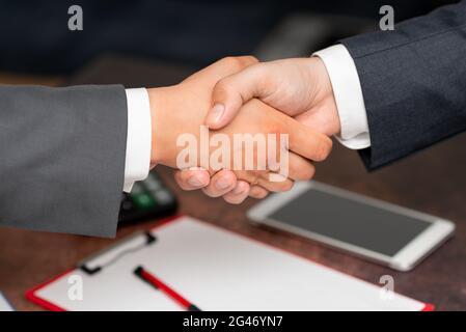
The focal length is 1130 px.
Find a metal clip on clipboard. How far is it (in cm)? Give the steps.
Pixel: (116, 251)
Opposite edges: (81, 269), (153, 234)
Apparent size = sqrt((153 - 81)^2 + (269 - 234)^2) = 80 px
Actual size: about 6.0 cm
Distance from the camera = focal length * actual size / apparent size = 1130 * 6.0 / 80 = 84.8 cm
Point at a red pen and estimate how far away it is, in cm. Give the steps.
Pixel: (164, 288)
Opposite edges: (135, 269), (199, 310)
Apparent size = sqrt((199 - 135)^2 + (310 - 269)^2) = 76 px
Actual size: about 5.5 cm
Distance from the camera = focal length * actual size / apparent size = 1130 * 5.5 / 76 = 81.8 cm
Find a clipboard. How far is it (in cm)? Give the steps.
Pixel: (212, 278)
Opposite edges: (28, 291), (433, 306)
Apparent size = sqrt((433 - 28)^2 + (306 - 291)^2) = 405 px
Actual size: about 29.5 cm
Distance from the camera = focal length * actual size / apparent size = 1130 * 29.5 / 405 = 82.3 cm
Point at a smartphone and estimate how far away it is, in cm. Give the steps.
Pixel: (354, 223)
Opposite edges: (256, 204), (445, 240)
Apparent size = sqrt((445 - 256)^2 + (240 - 204)^2) = 192 px
Actual size: about 15.1 cm
Distance from the camera = focal length * actual size / apparent size = 1130 * 15.1 / 192 = 88.9 cm
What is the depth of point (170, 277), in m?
0.819
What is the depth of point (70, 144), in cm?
78.8
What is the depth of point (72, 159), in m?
0.787
